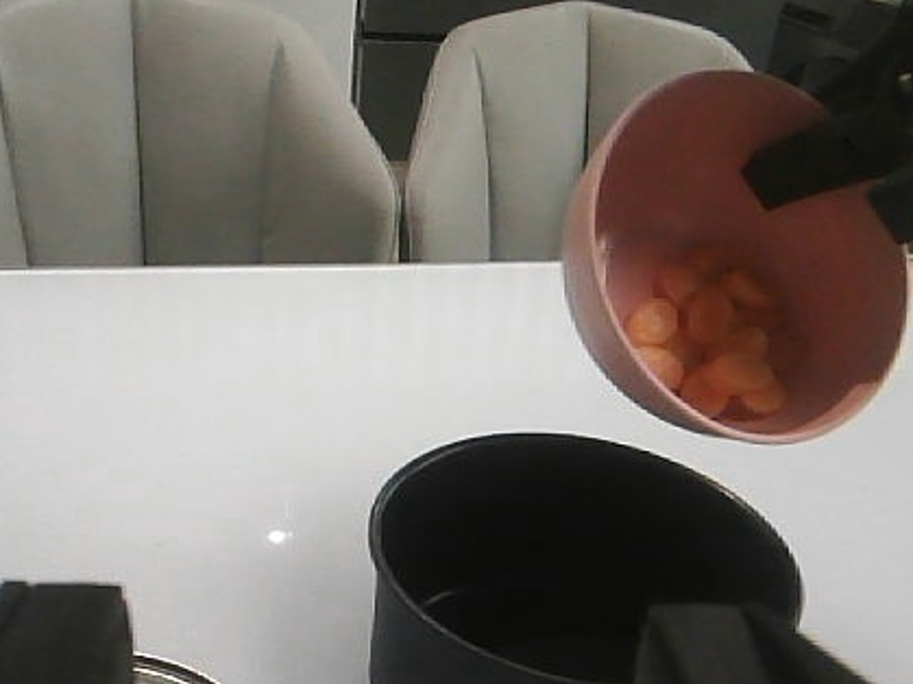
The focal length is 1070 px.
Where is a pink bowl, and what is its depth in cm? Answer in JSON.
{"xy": [661, 194], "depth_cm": 40.7}
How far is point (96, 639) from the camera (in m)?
0.099
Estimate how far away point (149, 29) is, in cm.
109.3
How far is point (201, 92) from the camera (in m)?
1.098
